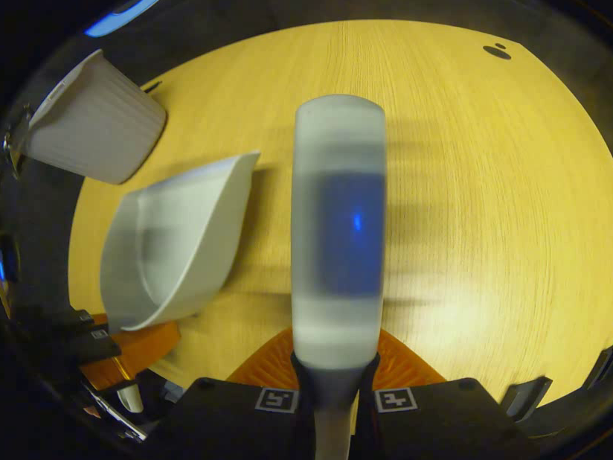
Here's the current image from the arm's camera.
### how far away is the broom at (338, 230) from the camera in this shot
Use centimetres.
About 8 centimetres from the camera.

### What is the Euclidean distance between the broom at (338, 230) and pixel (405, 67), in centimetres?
Close to 29 centimetres.

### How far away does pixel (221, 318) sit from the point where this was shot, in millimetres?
Approximately 212 millimetres.

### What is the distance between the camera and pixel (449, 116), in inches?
About 7 inches from the camera.

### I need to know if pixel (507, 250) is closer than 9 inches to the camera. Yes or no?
Yes

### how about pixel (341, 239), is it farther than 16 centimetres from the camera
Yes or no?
No

